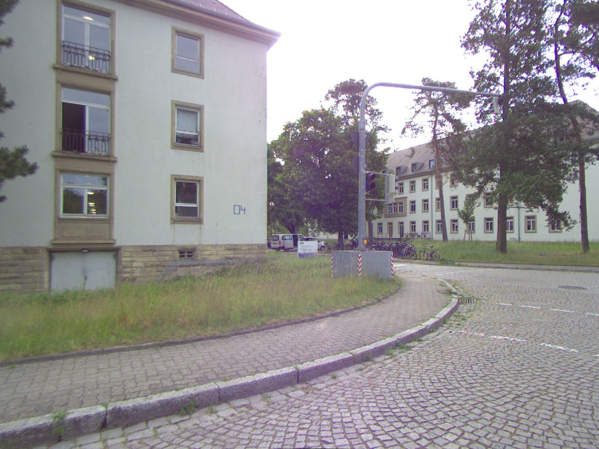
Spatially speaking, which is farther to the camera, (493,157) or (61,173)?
(493,157)

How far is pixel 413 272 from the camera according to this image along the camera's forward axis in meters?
14.7

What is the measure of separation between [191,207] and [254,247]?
4.57m

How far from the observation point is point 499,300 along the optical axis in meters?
8.81

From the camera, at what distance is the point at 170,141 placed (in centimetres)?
1788

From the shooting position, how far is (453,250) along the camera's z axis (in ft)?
78.4

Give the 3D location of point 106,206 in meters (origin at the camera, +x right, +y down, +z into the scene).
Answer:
(-8.45, -0.77, 16.67)

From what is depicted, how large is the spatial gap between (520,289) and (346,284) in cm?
537

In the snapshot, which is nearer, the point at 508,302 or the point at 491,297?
the point at 508,302

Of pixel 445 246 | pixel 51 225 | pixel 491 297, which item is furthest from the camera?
pixel 445 246

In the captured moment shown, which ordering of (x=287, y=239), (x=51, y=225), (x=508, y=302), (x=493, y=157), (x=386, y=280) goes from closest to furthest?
(x=508, y=302) → (x=386, y=280) → (x=51, y=225) → (x=493, y=157) → (x=287, y=239)

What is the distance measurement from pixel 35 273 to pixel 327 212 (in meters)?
25.8

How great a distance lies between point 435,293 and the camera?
373 inches

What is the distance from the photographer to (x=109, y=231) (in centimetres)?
1661

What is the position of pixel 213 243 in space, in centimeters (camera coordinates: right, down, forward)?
(-430, 90, 1876)

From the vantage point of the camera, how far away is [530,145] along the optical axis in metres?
22.4

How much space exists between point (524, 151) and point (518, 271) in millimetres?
13128

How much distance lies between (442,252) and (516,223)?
1186 inches

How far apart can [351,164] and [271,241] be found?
3003cm

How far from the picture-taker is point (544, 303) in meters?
8.05

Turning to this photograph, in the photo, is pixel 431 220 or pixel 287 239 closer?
pixel 287 239

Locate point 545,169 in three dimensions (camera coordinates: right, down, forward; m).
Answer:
(16.27, -3.52, 23.66)

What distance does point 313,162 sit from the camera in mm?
35416
